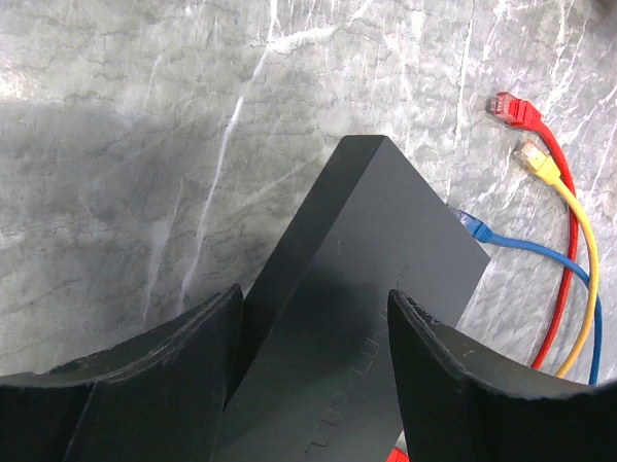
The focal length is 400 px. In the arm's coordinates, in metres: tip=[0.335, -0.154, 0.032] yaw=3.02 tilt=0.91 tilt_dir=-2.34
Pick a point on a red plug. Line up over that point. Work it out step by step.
Red plug: pixel (509, 108)
Where the gripper would land: (312, 297)
Error right in the picture: about 0.136 m
Error up in the picture: about 0.080 m
Picture right, in the arm's axes = (cos(yaw), sin(yaw)) = (cos(3.02), sin(3.02)) = (-0.993, 0.121)
Picture up, in the arm's axes = (-sin(yaw), cos(yaw)) = (-0.121, -0.993)
Move = error right * picture right + error up * picture up = 0.136 * (-0.993, 0.121) + 0.080 * (-0.121, -0.993) = (-0.145, -0.063) m
Target = tip + move = (0.335, -0.154) + (-0.145, -0.063) = (0.190, -0.217) m
Distance to move = sqrt((-0.145)^2 + (-0.063)^2) = 0.158 m
Lined up before the move (within 0.02 m)? 0.158 >= 0.02, so no
